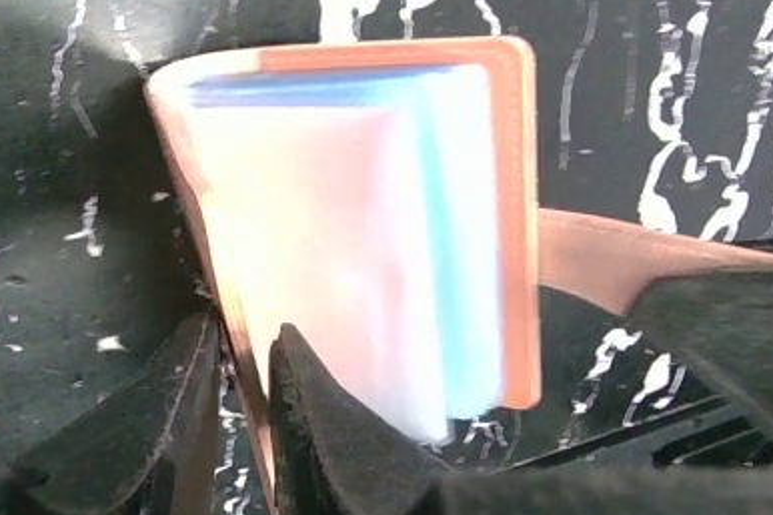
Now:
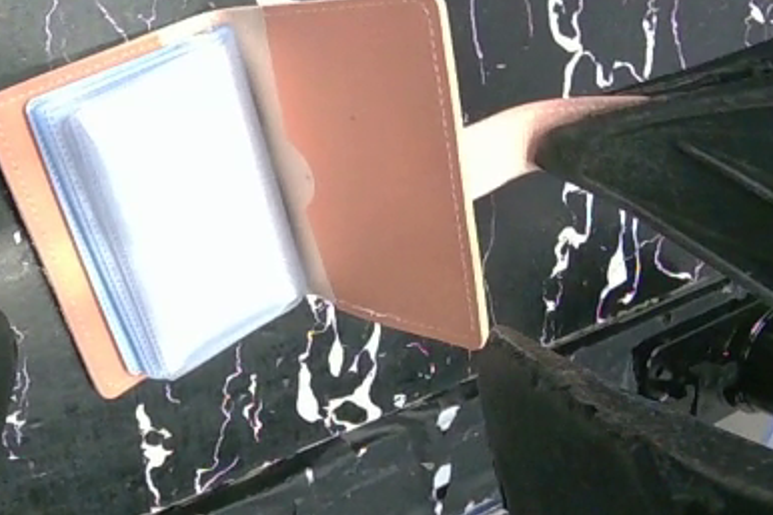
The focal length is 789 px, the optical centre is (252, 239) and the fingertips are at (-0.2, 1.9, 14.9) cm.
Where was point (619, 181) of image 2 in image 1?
[743, 368]
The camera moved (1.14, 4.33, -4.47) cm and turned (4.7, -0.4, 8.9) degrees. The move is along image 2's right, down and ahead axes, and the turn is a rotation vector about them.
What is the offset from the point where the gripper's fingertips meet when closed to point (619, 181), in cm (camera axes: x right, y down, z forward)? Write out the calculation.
In image 1: (743, 368)
Lens distortion: small
With the camera's turn undone = (743, 368) rotated by (-4.7, 0.4, -8.9) degrees = (776, 356)
Parallax in y = 356 - 181 = 175 px
Pixels from centre = 356 - 239 = 117 px
Depth = (focal length * move down - pixels from centre * move ahead) / parallax = (789 * 4.33 - 117 * (-4.47)) / 175 = (3416.37 - (-522.99)) / 175 = 3939.36 / 175 = 22.5 cm
Right of the camera = (x - centre x) * depth / focal length = (619 - 252) * 22.5 / 789 = 10.5 cm
Down from the camera = (y - centre y) * depth / focal length = (181 - 239) * 22.5 / 789 = -1.7 cm
From the fingertips = (right, down, depth) - fingertips = (10.5, -1.7, 22.5) - (-0.2, 1.9, 14.9) = (10.7, -3.6, 7.6) cm
Would the fingertips close on that exact spot? no
